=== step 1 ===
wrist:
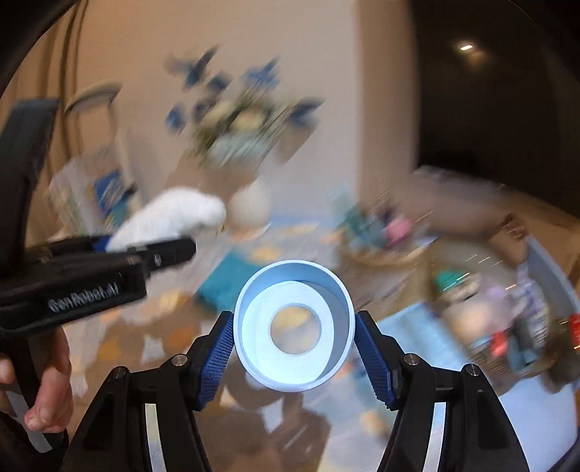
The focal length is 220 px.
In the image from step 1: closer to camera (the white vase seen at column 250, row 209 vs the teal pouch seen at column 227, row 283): the teal pouch
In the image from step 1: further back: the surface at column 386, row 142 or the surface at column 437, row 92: the surface at column 386, row 142
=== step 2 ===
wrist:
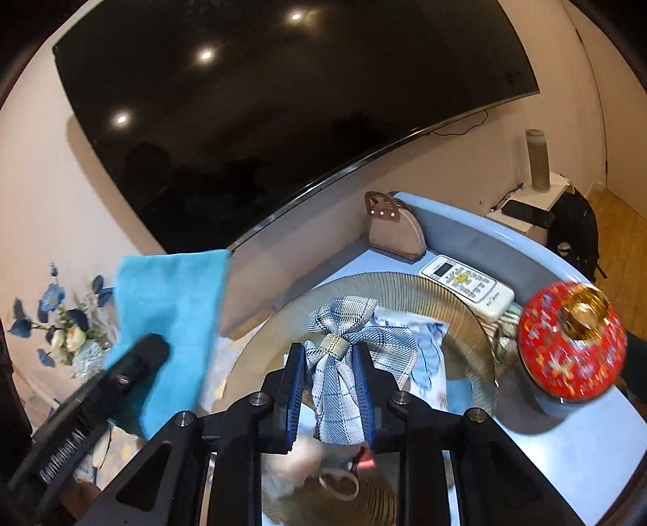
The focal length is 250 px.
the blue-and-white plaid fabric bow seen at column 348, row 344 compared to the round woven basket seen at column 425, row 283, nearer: the blue-and-white plaid fabric bow
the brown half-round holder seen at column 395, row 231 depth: 370 mm
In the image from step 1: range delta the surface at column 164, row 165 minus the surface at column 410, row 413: 460 mm
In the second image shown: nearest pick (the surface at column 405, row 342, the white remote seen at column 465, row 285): the surface at column 405, row 342
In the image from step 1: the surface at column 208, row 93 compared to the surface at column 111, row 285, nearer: the surface at column 111, row 285
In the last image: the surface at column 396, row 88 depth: 272 mm
